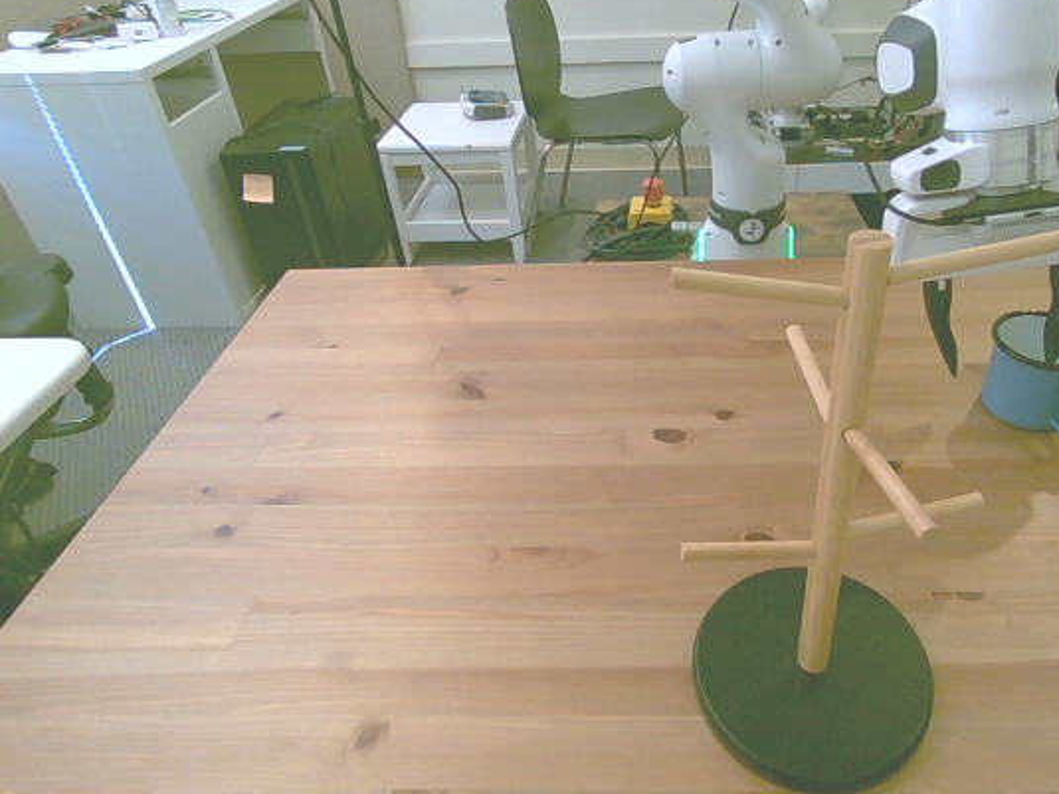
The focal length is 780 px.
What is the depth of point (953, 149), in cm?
62.9
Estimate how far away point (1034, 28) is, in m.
0.577
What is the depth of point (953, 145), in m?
0.636
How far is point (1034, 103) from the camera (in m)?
0.597
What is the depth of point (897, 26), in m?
0.674
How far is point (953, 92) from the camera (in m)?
0.630
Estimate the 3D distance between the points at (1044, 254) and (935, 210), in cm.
10.0
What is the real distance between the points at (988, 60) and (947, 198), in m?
0.109
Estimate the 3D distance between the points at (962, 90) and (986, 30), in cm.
4.8
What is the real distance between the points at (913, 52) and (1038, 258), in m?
0.203
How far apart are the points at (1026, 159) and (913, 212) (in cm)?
9.1
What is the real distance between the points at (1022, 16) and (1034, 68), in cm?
3.9
